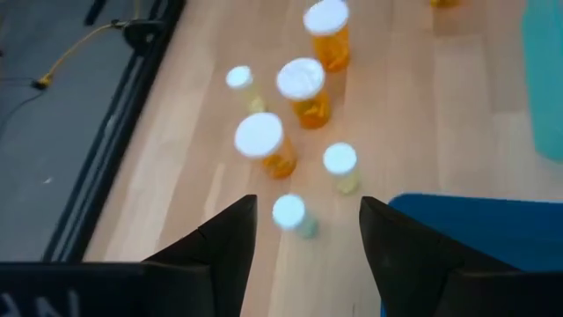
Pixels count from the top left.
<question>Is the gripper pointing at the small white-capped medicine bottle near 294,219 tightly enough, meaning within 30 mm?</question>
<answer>nope</answer>
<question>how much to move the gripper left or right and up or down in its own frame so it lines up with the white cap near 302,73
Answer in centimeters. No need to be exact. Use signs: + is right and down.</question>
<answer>1, -4</answer>
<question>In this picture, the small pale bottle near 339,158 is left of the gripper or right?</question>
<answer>right</answer>
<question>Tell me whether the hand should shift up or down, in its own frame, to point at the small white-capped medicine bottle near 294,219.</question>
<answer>down</answer>
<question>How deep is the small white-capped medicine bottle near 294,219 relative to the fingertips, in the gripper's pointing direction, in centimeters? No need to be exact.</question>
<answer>9</answer>
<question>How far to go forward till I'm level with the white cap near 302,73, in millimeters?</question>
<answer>178</answer>
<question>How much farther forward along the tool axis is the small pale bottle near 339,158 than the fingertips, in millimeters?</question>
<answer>110</answer>
